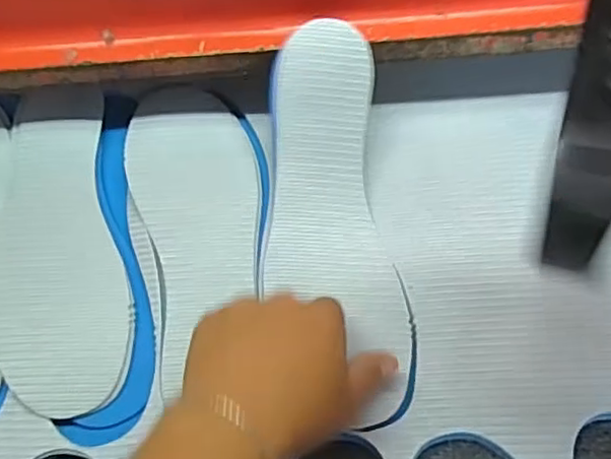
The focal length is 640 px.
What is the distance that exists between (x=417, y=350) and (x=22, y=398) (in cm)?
25.5

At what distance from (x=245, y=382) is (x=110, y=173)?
0.835 ft

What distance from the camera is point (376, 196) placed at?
1.501 ft

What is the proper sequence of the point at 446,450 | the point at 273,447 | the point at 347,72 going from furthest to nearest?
1. the point at 347,72
2. the point at 446,450
3. the point at 273,447

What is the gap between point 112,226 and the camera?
467mm

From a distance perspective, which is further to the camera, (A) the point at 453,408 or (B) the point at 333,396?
(A) the point at 453,408

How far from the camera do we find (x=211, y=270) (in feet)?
1.470

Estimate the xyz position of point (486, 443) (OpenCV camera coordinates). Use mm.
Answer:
(111, 131, 390)

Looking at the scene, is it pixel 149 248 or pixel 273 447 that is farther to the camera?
pixel 149 248

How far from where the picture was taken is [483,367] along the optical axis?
41.2 centimetres

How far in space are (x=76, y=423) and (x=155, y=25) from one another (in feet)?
0.891

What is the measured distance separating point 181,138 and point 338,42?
145 mm

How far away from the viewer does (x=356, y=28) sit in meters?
0.443

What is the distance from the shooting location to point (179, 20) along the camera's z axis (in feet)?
1.458

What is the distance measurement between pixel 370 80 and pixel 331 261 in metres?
0.129

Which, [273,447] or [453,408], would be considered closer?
[273,447]

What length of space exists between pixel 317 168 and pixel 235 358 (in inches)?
7.20

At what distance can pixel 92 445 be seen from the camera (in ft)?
1.301

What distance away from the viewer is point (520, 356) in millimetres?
411

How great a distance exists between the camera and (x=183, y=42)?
1.472 feet

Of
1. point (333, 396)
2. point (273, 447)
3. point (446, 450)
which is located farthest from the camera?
point (446, 450)

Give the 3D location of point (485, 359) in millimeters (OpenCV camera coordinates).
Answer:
(117, 84, 414)

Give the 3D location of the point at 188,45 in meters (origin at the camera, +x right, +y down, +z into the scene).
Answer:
(-0.082, -0.129, 0.447)
